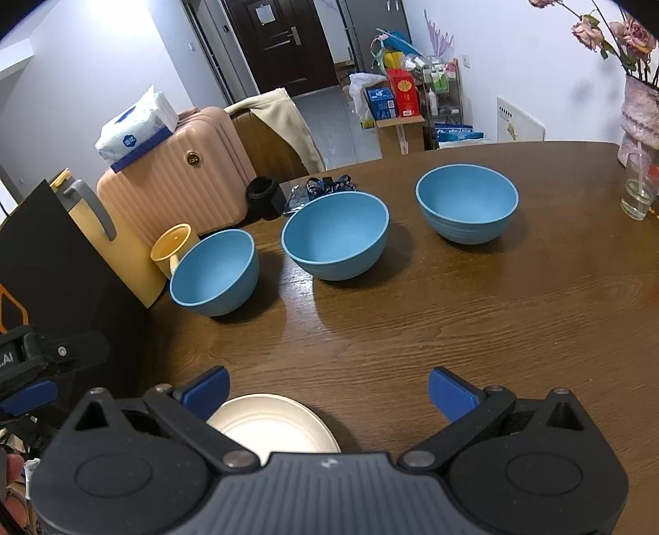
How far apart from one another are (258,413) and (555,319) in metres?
0.38

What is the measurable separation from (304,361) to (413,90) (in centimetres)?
182.3

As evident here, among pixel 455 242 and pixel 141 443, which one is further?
pixel 455 242

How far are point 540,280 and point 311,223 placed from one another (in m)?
0.35

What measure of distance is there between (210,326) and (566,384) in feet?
1.64

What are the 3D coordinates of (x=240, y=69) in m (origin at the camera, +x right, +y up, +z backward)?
(-1.305, 3.250, -3.357)

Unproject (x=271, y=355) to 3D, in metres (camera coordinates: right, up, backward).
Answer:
(-0.080, -0.078, -0.394)

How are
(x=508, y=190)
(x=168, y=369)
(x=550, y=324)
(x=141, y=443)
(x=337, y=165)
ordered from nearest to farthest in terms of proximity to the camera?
1. (x=141, y=443)
2. (x=550, y=324)
3. (x=508, y=190)
4. (x=168, y=369)
5. (x=337, y=165)

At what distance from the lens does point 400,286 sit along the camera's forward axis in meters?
0.41

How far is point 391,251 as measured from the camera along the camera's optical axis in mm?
450

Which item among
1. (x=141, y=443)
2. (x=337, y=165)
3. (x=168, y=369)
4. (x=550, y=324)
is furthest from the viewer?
(x=337, y=165)

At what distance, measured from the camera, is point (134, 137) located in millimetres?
394

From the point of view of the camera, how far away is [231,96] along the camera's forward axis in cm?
328.5

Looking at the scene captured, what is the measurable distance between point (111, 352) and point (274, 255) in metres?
0.32

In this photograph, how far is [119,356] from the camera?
395 millimetres

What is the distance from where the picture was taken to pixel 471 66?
127.4cm

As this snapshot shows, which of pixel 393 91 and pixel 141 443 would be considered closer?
pixel 141 443

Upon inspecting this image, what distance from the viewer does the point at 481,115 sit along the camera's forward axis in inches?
56.84

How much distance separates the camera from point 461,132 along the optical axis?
5.072 ft

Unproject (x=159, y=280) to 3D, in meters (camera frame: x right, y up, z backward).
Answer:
(-0.341, 0.031, -0.537)

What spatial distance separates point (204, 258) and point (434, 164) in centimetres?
48.5

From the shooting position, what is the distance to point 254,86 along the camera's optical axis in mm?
3803
